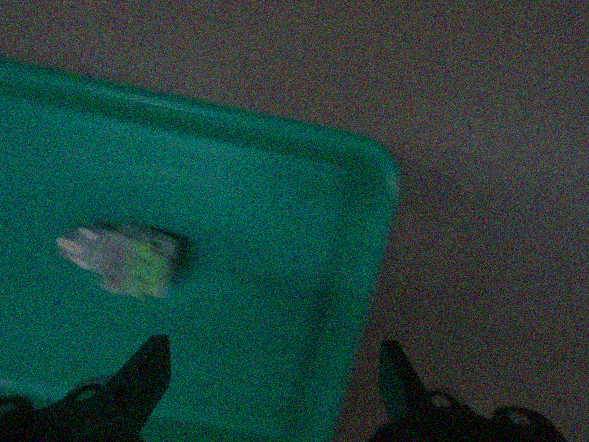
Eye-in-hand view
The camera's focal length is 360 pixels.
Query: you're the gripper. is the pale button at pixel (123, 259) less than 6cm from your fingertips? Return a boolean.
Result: false
